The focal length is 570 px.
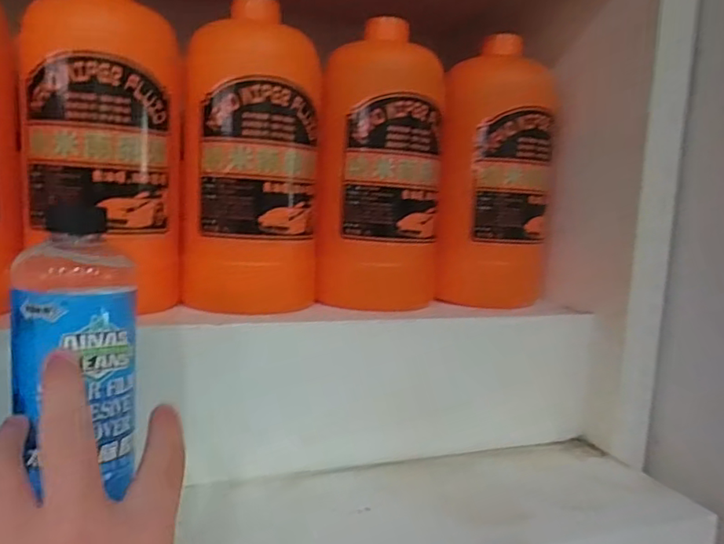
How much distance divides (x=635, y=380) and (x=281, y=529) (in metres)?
0.330

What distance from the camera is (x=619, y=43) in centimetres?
50.4

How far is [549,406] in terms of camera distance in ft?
1.775

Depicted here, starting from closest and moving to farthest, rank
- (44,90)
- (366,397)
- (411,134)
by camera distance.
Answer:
(44,90) < (411,134) < (366,397)

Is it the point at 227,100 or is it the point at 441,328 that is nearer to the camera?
the point at 227,100

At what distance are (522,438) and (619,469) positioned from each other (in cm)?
9.6

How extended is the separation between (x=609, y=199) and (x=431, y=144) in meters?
0.173

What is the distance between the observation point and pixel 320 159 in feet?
1.600

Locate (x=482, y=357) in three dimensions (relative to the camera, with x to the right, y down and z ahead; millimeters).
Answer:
(116, 82, 545)

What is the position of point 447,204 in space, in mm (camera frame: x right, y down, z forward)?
(80, -63, 527)

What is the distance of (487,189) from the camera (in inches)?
20.21

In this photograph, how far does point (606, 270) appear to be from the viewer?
51.5 cm

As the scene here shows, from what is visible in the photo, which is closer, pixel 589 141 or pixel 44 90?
pixel 44 90

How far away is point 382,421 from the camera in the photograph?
527 mm

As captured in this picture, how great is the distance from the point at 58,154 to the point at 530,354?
0.430 metres

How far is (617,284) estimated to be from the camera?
0.501m

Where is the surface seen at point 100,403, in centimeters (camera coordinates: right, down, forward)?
(-13.9, 7.0, 30.1)

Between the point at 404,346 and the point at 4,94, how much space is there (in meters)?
0.372

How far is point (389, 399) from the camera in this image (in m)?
0.530

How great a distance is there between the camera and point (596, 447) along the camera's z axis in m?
0.520

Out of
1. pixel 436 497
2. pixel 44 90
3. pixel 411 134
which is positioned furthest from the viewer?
pixel 411 134

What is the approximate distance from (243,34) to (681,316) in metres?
0.440

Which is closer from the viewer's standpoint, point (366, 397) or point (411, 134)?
point (411, 134)
